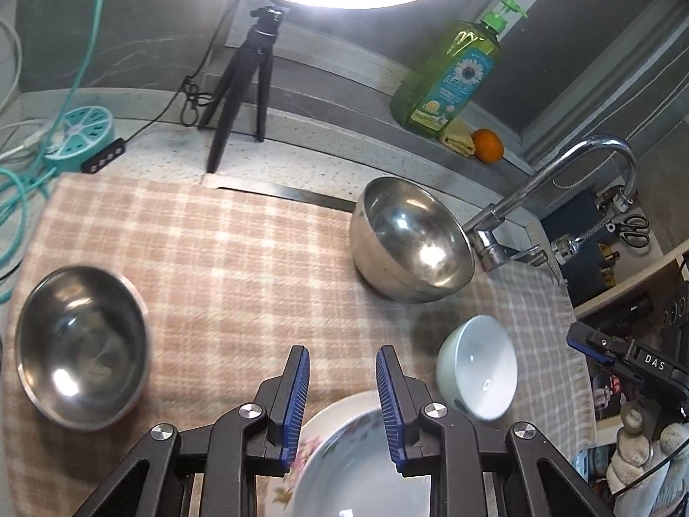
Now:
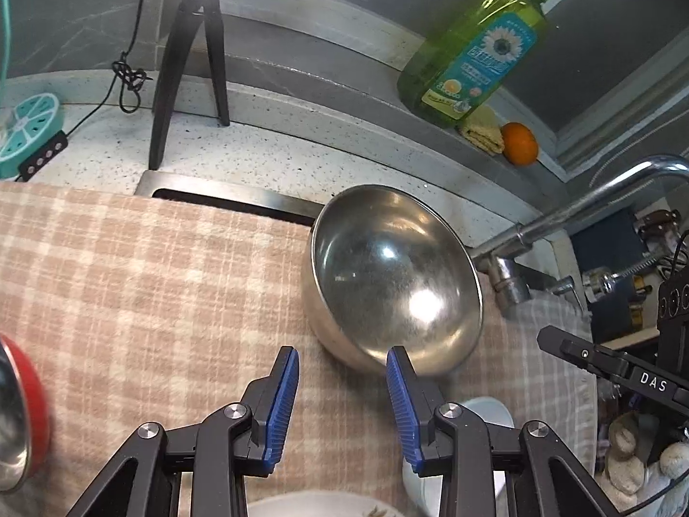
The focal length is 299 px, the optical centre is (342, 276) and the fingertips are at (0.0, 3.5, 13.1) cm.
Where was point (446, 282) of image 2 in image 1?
[444, 243]
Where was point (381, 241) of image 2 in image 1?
[397, 216]
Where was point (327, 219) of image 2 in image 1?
[365, 197]
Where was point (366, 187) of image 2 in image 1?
[384, 178]
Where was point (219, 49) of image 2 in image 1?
[266, 81]
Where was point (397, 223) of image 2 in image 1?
[406, 203]
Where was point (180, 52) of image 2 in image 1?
[244, 81]
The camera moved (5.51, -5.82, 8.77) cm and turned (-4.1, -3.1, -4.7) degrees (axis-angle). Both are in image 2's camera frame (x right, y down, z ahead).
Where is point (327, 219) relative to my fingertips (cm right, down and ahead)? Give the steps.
Match in image 1: (365, 197)
Lens distortion: small
Corrected for the turn = (365, 197) rotated by (4.1, 3.1, 4.7) degrees = (390, 176)
Parallax in x = 390 - 327 = 63 px
Pixels from centre = 390 - 342 = 48 px
Depth = (focal length · move right - pixels from centre · move ahead) / parallax = (299 · 5.51 - 48 · 8.77) / 63 = (1647.49 - 420.96) / 63 = 1226.53 / 63 = 19.5 cm
Right of the camera = (x - centre x) · depth / focal length = (327 - 342) · 19.5 / 299 = -1.0 cm
Down from the camera = (y - centre y) · depth / focal length = (219 - 276) · 19.5 / 299 = -3.7 cm
From the fingertips = (right, down, depth) - fingertips = (-1.0, -3.7, 19.5) - (0.0, 3.5, 13.1) = (-1.0, -7.2, 6.4) cm
Is that point where the fingertips would close? no
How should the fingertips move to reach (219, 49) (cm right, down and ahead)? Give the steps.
Match in image 1: (266, 81)
Lens distortion: too large to triangulate
Estimated depth ≈ 19.1 cm
Right of the camera ≈ -10.9 cm
Down from the camera ≈ -20.2 cm
From the fingertips = (right, down, depth) - fingertips = (-10.9, -20.2, 19.1) - (0.0, 3.5, 13.1) = (-10.9, -23.7, 6.0) cm
Is that point where the fingertips would close? no
